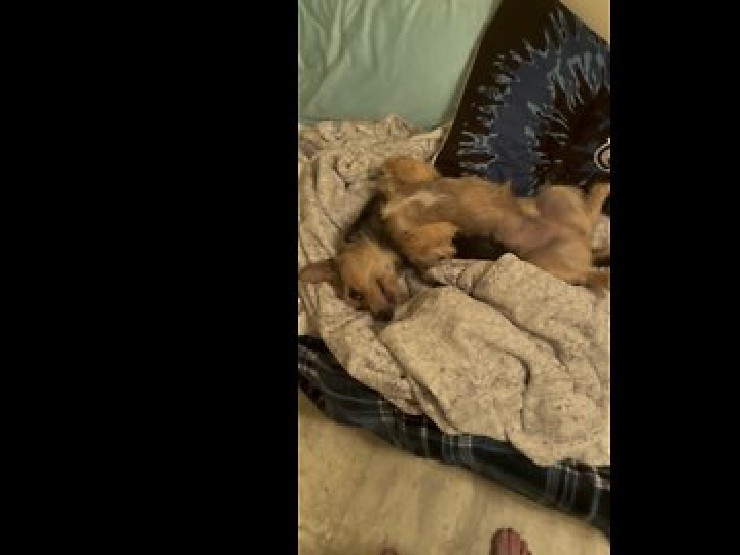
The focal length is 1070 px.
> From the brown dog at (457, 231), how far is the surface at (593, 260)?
The distance is about 0.23 metres.
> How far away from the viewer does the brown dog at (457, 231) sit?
Its depth is about 1.79 metres.
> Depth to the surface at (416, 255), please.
The camera is 1.81 metres from the surface at (416, 255).
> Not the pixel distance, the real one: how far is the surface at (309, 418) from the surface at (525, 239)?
0.49 metres
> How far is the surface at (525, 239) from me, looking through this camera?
I'd say 1.77 metres.
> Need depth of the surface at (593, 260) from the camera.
1.78 metres or so.
